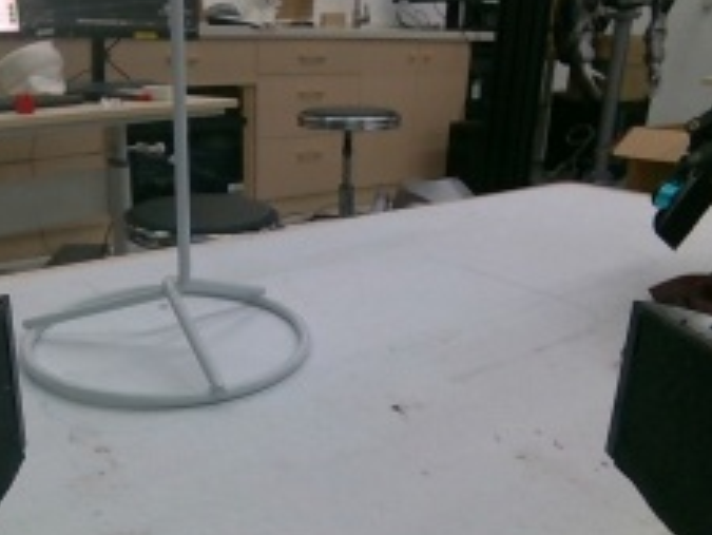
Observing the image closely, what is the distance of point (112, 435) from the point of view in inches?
9.50

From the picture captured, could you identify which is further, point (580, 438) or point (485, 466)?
point (580, 438)

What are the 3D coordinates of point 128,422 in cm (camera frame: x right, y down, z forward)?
(-8.7, 5.9, 25.1)

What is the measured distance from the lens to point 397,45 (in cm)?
340.4

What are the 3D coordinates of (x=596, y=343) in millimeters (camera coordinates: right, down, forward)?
(114, 37, 352)

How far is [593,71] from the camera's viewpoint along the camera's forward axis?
372.5 centimetres

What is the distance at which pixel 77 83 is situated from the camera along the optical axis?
1.875m

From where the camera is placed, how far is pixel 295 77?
308.2 centimetres

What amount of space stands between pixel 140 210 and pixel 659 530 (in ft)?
4.220

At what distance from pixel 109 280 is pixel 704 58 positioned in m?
4.950

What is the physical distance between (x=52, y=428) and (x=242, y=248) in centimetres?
25.1

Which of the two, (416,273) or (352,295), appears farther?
(416,273)

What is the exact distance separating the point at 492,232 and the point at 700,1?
182.71 inches

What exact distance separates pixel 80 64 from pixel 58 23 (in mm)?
240

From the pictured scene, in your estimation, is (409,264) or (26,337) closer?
(26,337)

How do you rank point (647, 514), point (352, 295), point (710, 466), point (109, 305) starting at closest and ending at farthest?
point (710, 466)
point (647, 514)
point (109, 305)
point (352, 295)

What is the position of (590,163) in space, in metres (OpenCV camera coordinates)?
(1.192, -0.538, 3.830)

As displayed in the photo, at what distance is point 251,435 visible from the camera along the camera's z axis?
0.249 metres

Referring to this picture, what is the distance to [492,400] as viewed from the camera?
0.951ft

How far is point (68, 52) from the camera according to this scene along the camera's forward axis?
6.383ft

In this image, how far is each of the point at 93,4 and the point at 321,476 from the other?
74.65 inches

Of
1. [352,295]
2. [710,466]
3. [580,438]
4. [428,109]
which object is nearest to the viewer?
[710,466]

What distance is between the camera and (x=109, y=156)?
6.548 feet
